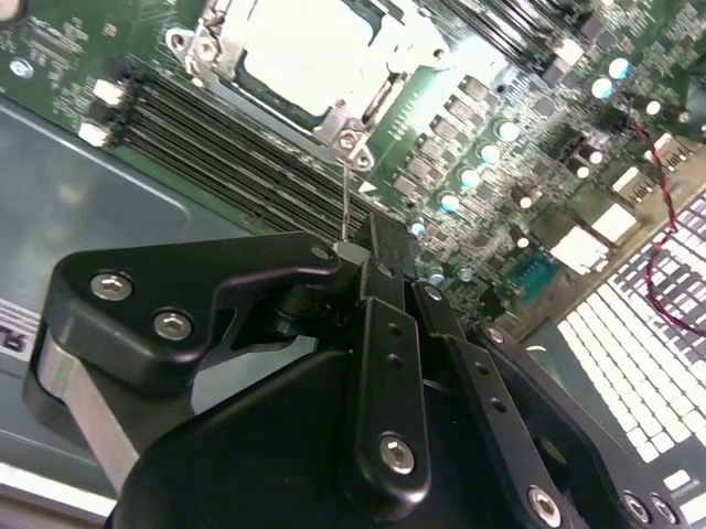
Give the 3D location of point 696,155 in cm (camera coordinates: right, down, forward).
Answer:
(15.2, -4.7, 19.0)

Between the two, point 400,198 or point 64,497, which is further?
point 400,198

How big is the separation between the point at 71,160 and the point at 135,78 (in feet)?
0.16

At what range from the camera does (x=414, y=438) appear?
6.7 centimetres

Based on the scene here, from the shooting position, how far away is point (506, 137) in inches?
7.87

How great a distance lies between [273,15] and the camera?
173mm

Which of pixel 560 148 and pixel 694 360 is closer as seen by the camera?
pixel 694 360

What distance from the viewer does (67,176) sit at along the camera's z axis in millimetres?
189

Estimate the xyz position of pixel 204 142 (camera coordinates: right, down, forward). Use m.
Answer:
(-0.069, -0.056, 0.204)

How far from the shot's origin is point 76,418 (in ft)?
0.23

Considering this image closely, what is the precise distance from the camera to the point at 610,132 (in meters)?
0.20

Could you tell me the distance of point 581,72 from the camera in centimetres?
19.1

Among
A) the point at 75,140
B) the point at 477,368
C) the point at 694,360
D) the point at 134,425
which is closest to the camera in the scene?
the point at 134,425

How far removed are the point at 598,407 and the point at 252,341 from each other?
0.15 metres

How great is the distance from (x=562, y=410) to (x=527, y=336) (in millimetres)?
139

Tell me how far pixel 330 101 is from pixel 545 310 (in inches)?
5.87

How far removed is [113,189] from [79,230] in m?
0.03

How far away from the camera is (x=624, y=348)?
177 millimetres

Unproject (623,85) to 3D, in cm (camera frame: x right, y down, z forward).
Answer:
(12.2, -8.0, 19.4)

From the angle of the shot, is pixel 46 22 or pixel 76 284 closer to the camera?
pixel 76 284

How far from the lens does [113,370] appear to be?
6.7cm

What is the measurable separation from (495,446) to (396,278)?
58 mm

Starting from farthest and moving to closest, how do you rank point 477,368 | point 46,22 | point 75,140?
1. point 75,140
2. point 46,22
3. point 477,368
